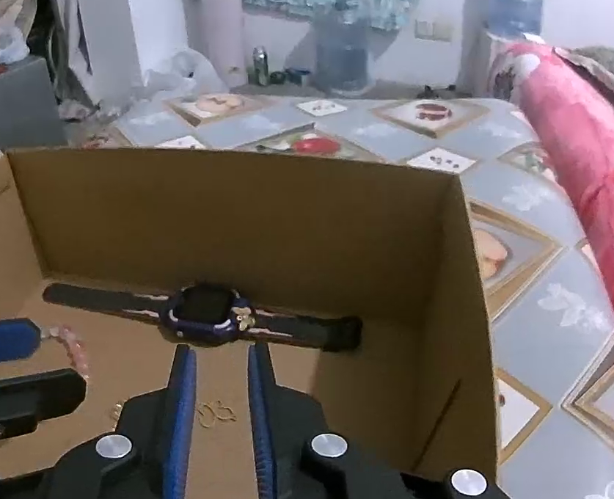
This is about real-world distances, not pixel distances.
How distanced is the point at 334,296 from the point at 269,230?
59mm

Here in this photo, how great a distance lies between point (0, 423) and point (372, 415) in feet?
0.609

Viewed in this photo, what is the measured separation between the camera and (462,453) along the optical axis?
0.131 m

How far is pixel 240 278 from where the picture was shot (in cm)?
28.9

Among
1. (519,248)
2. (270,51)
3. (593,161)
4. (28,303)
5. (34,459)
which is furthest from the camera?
(270,51)

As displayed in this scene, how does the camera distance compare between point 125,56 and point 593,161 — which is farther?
point 125,56

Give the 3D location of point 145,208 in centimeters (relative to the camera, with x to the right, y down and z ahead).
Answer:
(-10.1, -2.6, 27.0)

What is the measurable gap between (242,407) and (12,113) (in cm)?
156.1

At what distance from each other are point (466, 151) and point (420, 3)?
171.6 cm

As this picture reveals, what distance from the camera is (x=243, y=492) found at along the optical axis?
0.198m

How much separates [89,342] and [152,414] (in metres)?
0.213

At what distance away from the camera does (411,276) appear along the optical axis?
26.1 cm

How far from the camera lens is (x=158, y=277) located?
0.302m

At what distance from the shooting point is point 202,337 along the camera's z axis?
0.268 metres

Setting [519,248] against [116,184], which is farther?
[519,248]

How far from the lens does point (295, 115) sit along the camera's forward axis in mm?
565

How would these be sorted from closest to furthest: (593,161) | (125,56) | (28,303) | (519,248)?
(28,303) → (519,248) → (593,161) → (125,56)

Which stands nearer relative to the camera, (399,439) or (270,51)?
(399,439)

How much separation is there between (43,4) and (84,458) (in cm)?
222.5

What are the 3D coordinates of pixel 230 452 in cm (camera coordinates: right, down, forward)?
(-3.6, 10.5, 21.6)

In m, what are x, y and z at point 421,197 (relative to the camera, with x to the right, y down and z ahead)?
(0.061, -0.027, 0.231)

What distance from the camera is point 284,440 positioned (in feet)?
0.267

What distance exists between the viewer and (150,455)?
7.6 centimetres
